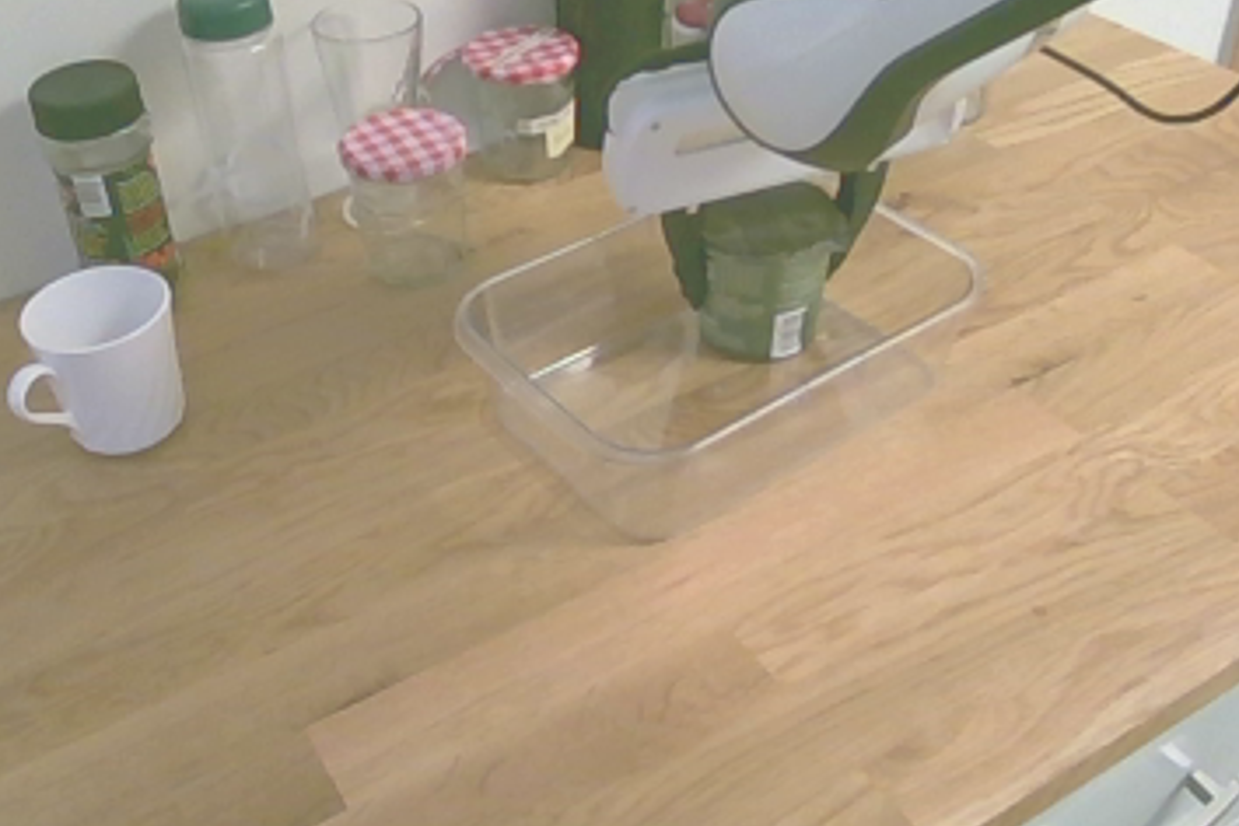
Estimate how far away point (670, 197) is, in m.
0.734
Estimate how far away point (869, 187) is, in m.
0.782
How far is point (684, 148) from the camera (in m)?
0.714
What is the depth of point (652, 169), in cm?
71.5
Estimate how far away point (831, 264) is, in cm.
82.7
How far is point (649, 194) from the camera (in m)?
0.728
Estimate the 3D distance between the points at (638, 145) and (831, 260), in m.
0.187
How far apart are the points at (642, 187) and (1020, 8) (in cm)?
29.3
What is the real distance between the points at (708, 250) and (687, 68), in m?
0.132
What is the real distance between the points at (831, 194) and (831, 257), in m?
0.042
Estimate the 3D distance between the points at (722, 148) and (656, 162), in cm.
3.7
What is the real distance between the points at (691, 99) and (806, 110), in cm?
16.9
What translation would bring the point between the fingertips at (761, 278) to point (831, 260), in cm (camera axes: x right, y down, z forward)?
4.1, -1.0, -0.9
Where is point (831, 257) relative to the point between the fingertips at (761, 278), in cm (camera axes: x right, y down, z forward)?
4.0, -1.2, -1.0
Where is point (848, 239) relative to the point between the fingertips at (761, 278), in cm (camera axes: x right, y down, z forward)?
4.8, -2.2, -2.3
